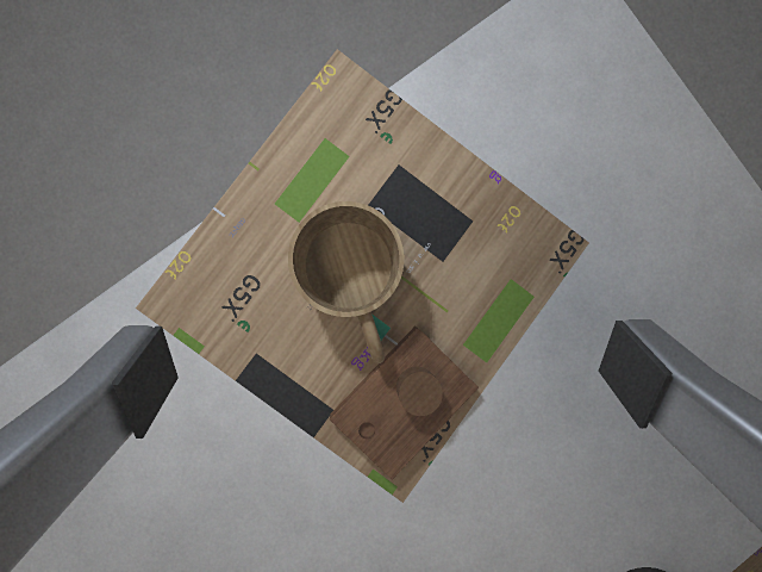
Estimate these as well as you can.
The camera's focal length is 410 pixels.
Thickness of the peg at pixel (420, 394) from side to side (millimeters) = 32 millimeters
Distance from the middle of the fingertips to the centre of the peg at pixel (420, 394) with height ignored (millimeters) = 73 millimeters
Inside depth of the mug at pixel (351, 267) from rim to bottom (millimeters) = 63 millimeters
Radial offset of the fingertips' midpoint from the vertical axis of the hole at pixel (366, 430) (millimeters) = 95 millimeters
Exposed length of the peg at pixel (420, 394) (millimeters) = 23 millimeters
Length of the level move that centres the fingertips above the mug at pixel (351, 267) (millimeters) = 39 millimeters
